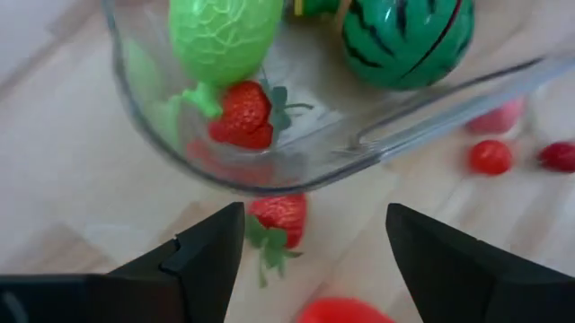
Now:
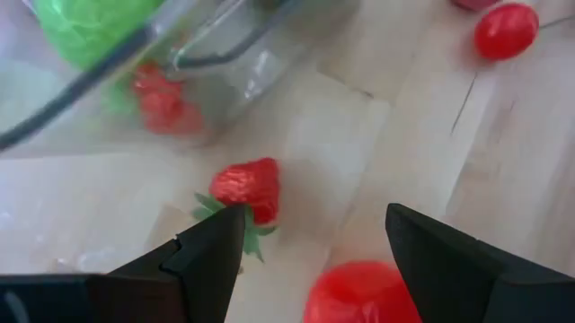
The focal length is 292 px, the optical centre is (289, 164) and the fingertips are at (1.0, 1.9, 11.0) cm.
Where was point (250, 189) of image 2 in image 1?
[294, 218]
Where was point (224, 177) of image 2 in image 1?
[273, 201]
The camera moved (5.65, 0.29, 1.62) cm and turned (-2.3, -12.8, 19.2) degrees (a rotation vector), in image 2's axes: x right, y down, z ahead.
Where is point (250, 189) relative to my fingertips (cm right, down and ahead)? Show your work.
Match in image 1: (294, 218)
Lens distortion: small
Without the rotation = (294, 218) rotated by (2.3, 12.8, -19.2) degrees = (375, 192)
Disparity in x = 375 - 250 = 125 px
Pixels from centre = 375 - 289 = 86 px
Depth = (focal length * move right - pixels from centre * move ahead) / disparity = (292 * 5.65 - 86 * 1.62) / 125 = (1649.8 - 139.32) / 125 = 1510.48 / 125 = 12.1 cm
Right of the camera = (x - centre x) * depth / focal length = (250 - 289) * 12.1 / 292 = -1.6 cm
Down from the camera = (y - centre y) * depth / focal length = (189 - 164) * 12.1 / 292 = 1.0 cm
From the fingertips = (right, down, depth) - fingertips = (-1.6, 1.0, 12.1) - (1.0, 1.9, 11.0) = (-2.6, -0.9, 1.1) cm
Between the fingers? maybe
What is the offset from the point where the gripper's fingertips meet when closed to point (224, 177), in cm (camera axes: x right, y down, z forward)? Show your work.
Match in image 1: (273, 201)
Lens distortion: small
Without the rotation = (273, 201) rotated by (2.3, 12.8, -19.2) degrees = (349, 182)
Disparity in x = 349 - 224 = 125 px
Pixels from centre = 349 - 289 = 60 px
Depth = (focal length * move right - pixels from centre * move ahead) / disparity = (292 * 5.65 - 60 * 1.62) / 125 = (1649.8 - 97.2) / 125 = 1552.6 / 125 = 12.4 cm
Right of the camera = (x - centre x) * depth / focal length = (224 - 289) * 12.4 / 292 = -2.8 cm
Down from the camera = (y - centre y) * depth / focal length = (177 - 164) * 12.4 / 292 = 0.6 cm
From the fingertips = (right, down, depth) - fingertips = (-2.8, 0.6, 12.4) - (1.0, 1.9, 11.0) = (-3.8, -1.3, 1.4) cm
Between the fingers? no
